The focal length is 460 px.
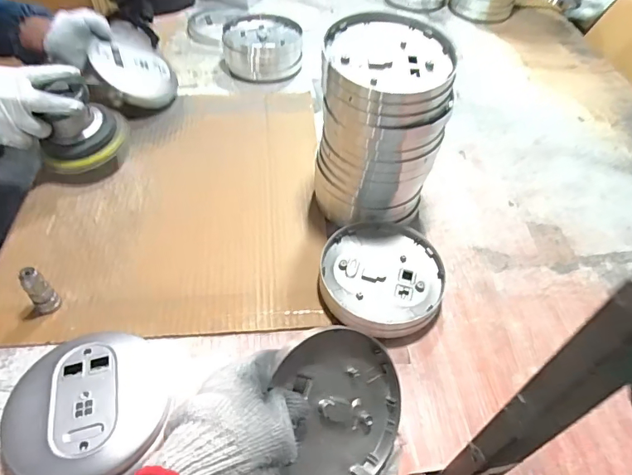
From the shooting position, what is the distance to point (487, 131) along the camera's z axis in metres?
0.737

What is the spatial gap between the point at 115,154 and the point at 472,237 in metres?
0.487

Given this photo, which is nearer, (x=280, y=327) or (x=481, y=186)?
(x=280, y=327)

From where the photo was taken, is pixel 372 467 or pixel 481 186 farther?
pixel 481 186

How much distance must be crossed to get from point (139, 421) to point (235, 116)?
46.3 cm

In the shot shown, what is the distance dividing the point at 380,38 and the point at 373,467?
0.420 m

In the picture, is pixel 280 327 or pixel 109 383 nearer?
pixel 109 383

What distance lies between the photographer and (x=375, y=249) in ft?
1.748

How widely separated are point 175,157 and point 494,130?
0.496 metres

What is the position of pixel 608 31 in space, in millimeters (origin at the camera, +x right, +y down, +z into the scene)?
(599, -422, 944)

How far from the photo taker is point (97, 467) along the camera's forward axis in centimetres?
36.4

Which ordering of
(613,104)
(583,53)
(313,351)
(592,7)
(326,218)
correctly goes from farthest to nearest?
(592,7)
(583,53)
(613,104)
(326,218)
(313,351)

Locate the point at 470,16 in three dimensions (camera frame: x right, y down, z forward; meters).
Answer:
(0.328, -0.471, 0.982)

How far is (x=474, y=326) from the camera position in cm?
50.0

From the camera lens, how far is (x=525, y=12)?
39.80 inches

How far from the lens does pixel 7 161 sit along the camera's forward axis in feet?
2.288

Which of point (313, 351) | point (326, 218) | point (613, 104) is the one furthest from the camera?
point (613, 104)

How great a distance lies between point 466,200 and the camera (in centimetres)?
61.8

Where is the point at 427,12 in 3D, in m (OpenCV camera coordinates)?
(0.235, -0.473, 0.967)

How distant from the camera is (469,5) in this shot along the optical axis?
0.971 meters

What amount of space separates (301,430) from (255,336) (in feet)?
0.420

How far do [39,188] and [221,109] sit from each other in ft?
0.914

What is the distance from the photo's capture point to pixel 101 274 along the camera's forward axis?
1.670ft
